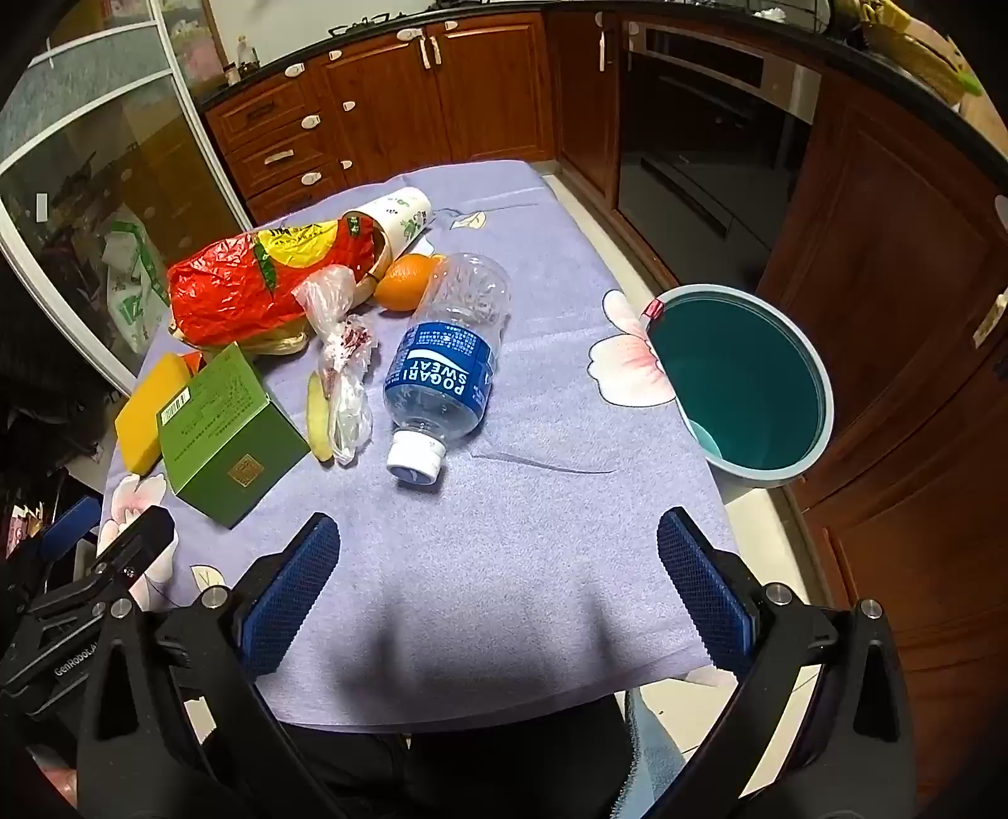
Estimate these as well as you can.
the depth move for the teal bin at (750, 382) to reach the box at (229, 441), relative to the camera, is closer
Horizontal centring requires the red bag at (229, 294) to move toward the right.
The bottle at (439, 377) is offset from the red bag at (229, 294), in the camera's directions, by 17.7 centimetres to the right, 7.1 centimetres down and 2.6 centimetres back.
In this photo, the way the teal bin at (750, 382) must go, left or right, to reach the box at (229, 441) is left.
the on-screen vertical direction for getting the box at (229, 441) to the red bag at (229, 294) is up
